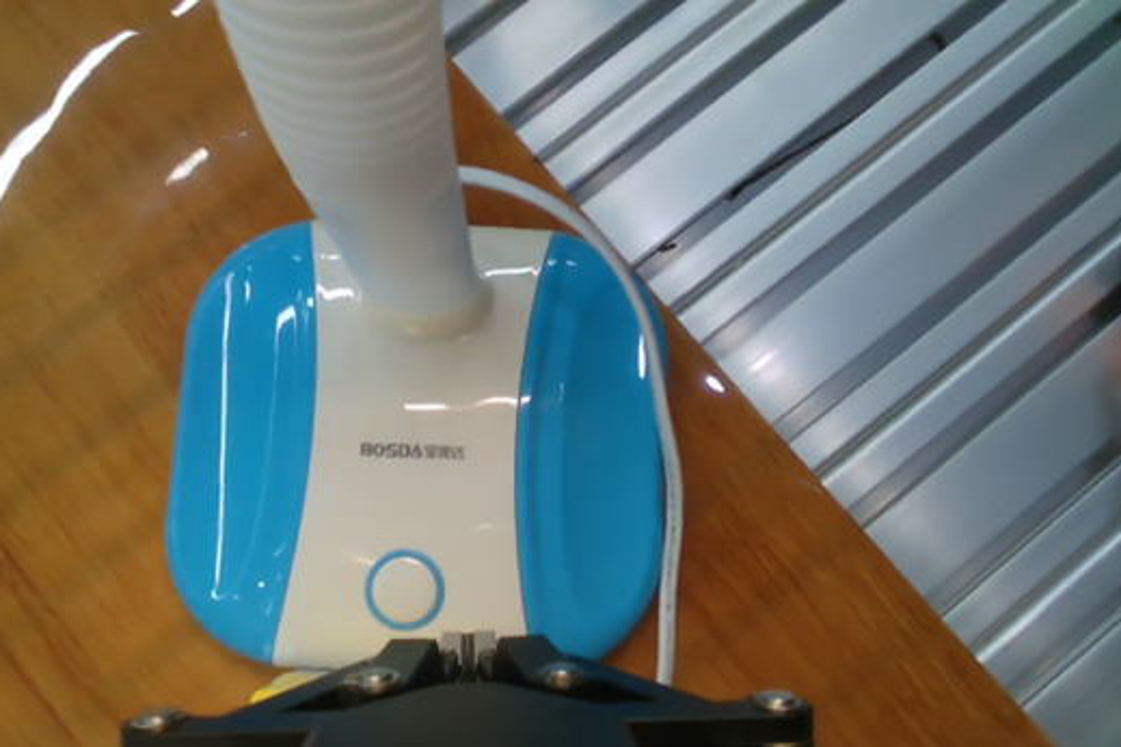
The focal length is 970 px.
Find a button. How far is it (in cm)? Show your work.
Location: (404, 590)
Edges: (366, 590), (443, 590)
Span in pixels = 443 - 366 = 77 px
True span ≈ 2.6 cm
Depth = focal length * true span / span in pixels = 970 * 2.6 / 77 = 32.8 cm
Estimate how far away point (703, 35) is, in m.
0.388
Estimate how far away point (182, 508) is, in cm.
33.7
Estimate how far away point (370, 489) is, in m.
0.326
